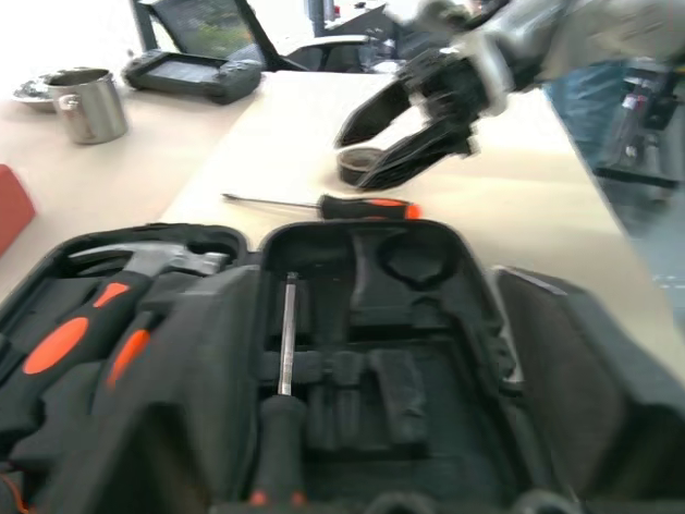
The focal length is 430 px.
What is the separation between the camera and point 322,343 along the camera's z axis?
9.78 inches

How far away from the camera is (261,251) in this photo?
287 millimetres

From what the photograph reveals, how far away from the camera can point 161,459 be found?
0.208 ft

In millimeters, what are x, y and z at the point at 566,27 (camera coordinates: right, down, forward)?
(157, -161, 299)

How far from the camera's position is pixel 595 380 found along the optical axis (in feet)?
0.22

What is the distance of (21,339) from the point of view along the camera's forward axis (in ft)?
0.78

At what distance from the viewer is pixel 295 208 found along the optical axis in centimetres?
38.6

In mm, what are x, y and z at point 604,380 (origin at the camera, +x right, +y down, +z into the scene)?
(41, 19, 66)

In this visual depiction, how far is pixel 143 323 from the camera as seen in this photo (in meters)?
0.24

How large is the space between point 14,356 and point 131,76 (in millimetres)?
536

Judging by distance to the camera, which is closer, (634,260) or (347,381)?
(347,381)

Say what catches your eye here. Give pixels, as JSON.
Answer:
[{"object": "grey roll", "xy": [363, 164]}]

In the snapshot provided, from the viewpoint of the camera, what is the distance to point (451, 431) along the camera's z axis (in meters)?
0.21

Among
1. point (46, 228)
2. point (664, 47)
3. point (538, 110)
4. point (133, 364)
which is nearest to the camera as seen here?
point (133, 364)

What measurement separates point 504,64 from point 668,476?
0.30m

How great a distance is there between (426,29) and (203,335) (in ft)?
1.04

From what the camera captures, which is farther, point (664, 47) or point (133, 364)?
point (664, 47)

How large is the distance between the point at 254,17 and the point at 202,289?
1.32 metres
